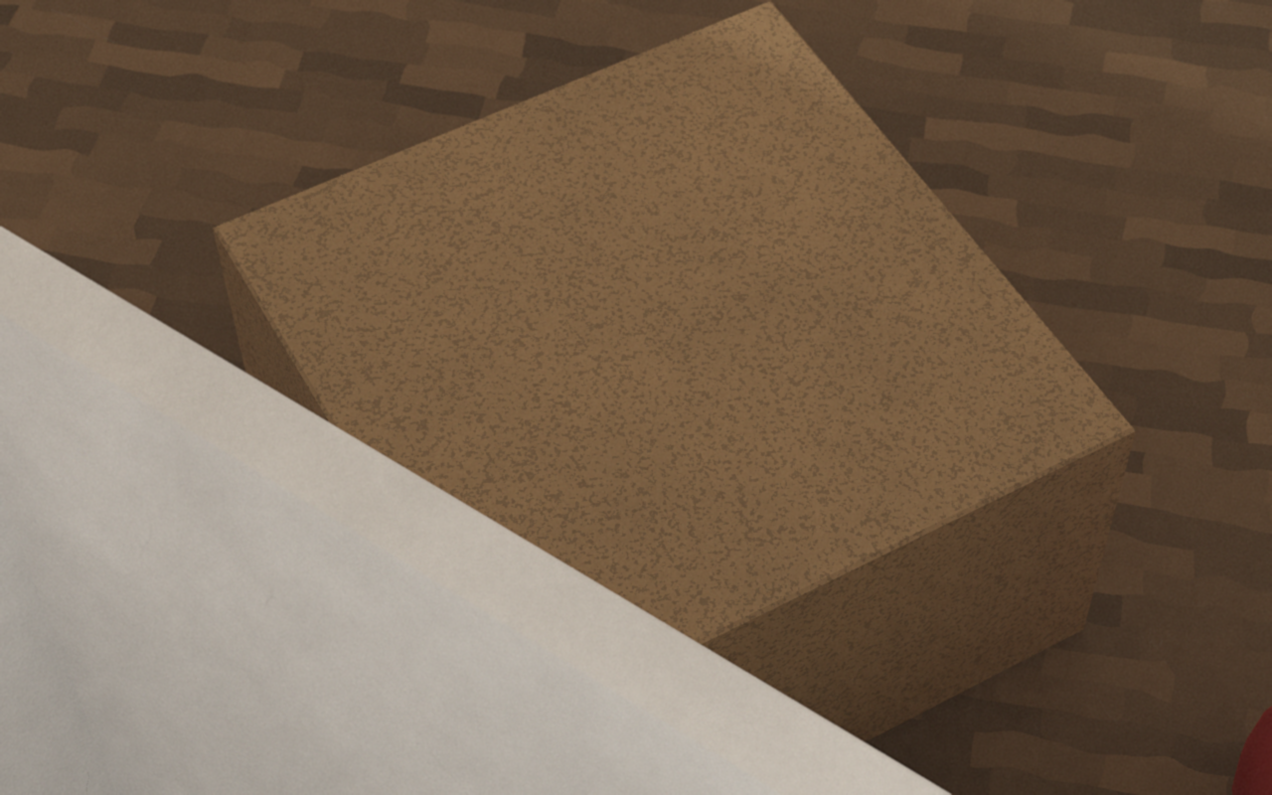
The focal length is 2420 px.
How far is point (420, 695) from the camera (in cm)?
34.1
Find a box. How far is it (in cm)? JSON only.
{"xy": [709, 369], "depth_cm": 50.8}
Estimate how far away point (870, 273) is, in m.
0.52
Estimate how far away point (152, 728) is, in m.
0.43
